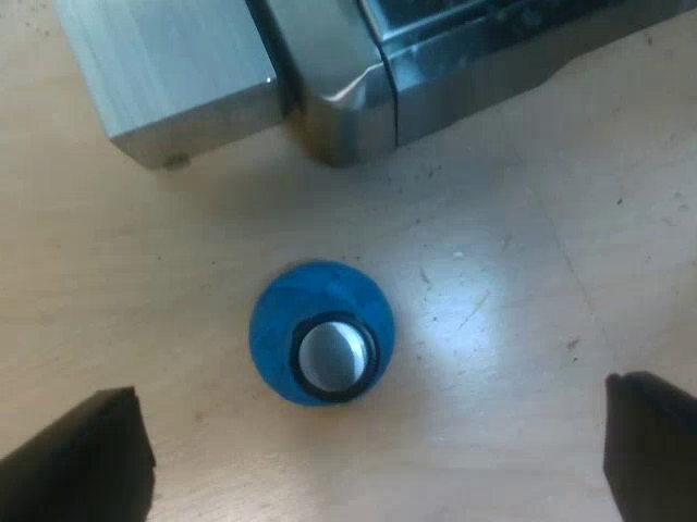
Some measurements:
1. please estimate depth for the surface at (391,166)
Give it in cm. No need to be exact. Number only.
24
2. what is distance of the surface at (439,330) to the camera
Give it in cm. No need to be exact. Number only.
24
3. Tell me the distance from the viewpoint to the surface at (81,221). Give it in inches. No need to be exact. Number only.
9
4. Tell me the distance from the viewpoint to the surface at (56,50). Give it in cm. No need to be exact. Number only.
23
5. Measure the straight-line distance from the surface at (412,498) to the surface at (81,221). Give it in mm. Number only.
153
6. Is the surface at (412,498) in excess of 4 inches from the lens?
yes
